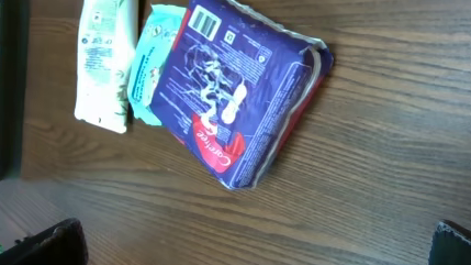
- After a quarter turn to the left, which edge would the teal packet @ column 163, row 25 be closer to, the bottom or top?
= bottom
- If you slide a card upward over the picture from the bottom, which of the teal packet @ column 163, row 25 or the purple packet @ column 245, row 70 disappears sooner?
= the purple packet
- A sideways reach starts at the purple packet @ column 245, row 70 and ends at the teal packet @ column 163, row 25. Which image direction is that, right or left?
= left
- Counting pixel rows from the top of the image, which of the purple packet @ column 245, row 70 or the teal packet @ column 163, row 25 has the lower row index?
= the teal packet
